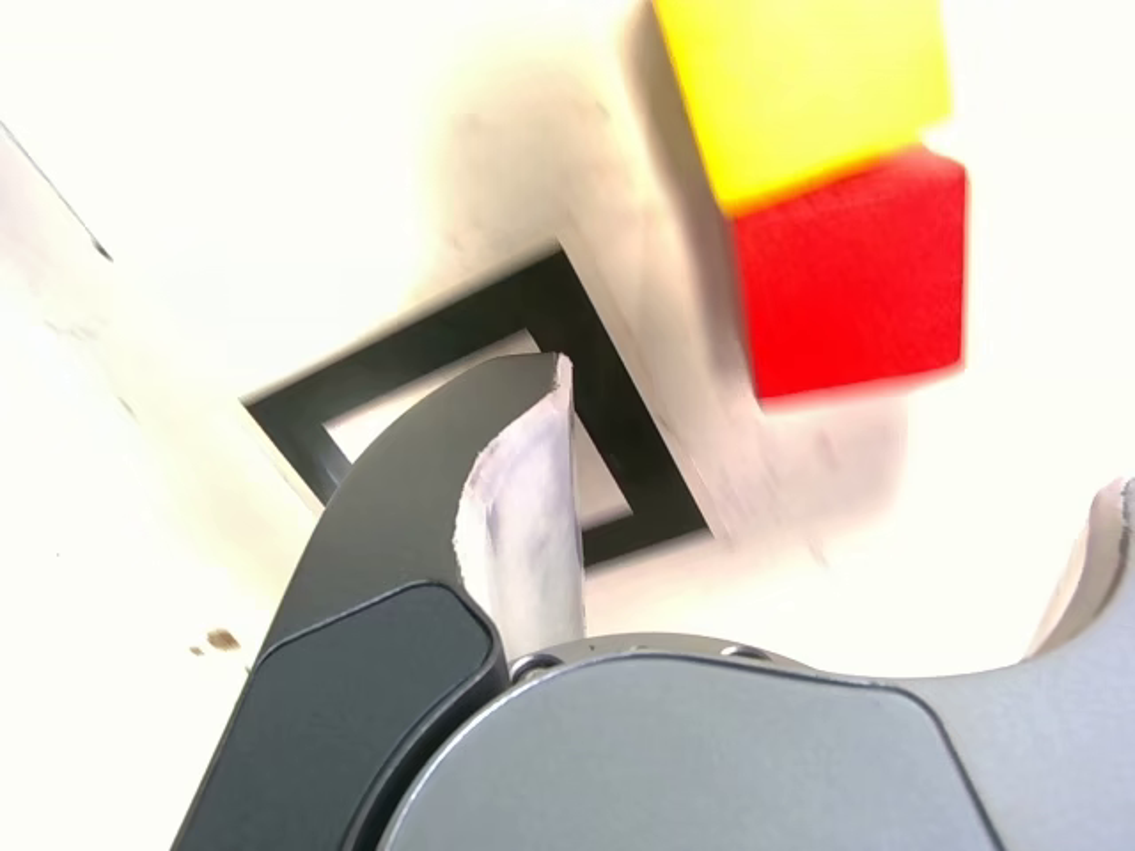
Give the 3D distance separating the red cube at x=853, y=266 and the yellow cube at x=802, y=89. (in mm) 32
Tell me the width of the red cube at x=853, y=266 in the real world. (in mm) 39
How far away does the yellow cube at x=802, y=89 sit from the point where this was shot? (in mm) 111
